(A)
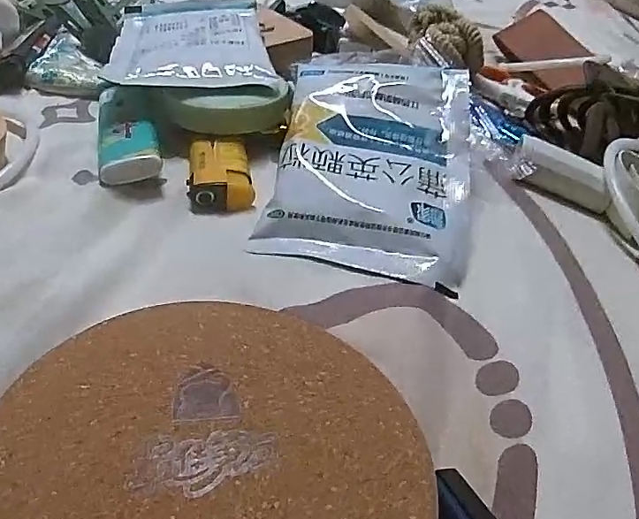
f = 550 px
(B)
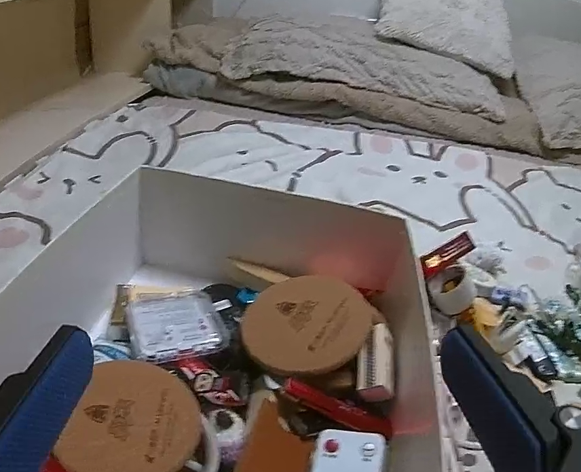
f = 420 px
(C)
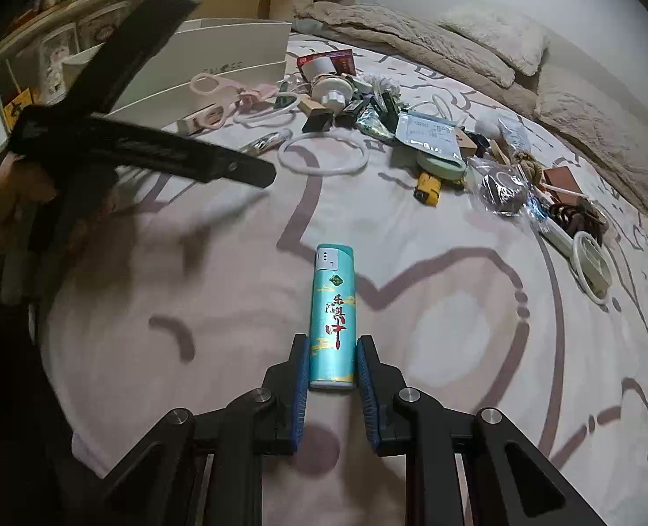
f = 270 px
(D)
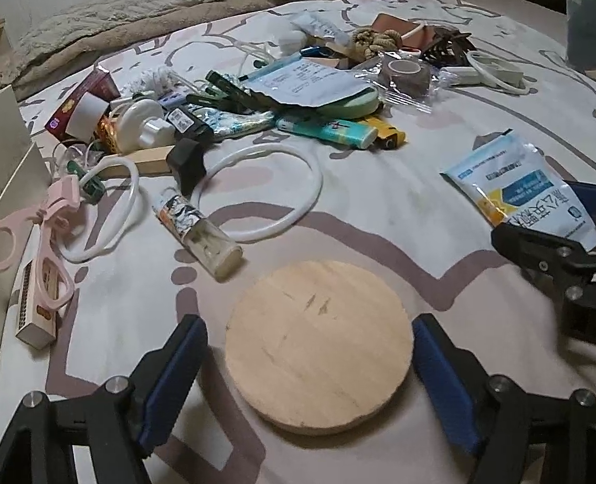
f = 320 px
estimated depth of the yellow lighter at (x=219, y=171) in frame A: 0.178m
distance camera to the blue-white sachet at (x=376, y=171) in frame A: 0.177m
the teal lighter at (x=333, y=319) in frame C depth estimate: 0.125m
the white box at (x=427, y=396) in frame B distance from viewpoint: 0.216m
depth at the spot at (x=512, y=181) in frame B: 0.699m
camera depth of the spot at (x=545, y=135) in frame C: 0.463m
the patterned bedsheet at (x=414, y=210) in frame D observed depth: 0.163m
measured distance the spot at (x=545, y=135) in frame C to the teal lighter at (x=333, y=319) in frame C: 0.736m
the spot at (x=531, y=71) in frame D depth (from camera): 0.302m
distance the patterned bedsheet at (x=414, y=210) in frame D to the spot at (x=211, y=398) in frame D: 0.132m
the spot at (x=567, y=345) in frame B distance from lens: 0.366m
